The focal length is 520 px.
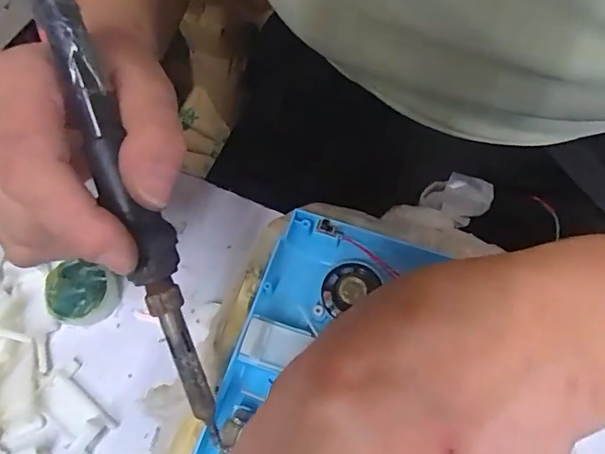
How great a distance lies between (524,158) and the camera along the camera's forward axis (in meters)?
0.355

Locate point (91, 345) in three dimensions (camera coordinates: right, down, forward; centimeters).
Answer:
(-10.6, 5.9, 27.2)

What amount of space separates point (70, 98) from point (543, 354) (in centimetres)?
17.6

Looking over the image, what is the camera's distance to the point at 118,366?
0.268 metres

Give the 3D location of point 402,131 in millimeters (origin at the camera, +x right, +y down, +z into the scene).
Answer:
(77, -74, 383)

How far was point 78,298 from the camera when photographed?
264mm

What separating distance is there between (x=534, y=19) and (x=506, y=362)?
0.138 m

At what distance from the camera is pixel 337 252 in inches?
9.68

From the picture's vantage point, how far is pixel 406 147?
0.384 m

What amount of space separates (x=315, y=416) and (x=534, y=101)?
186 mm

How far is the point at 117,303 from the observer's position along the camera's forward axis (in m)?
0.280

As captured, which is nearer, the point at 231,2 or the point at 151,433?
the point at 151,433

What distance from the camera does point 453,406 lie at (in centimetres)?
13.7

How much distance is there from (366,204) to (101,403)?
0.219m

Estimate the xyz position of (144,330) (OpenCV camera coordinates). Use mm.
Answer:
(-81, 52, 275)

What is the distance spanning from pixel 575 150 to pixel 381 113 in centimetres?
13.8

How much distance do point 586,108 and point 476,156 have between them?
0.434ft

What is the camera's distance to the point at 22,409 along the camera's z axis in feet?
0.829

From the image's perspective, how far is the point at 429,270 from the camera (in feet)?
0.576

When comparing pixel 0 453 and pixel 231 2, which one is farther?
pixel 231 2
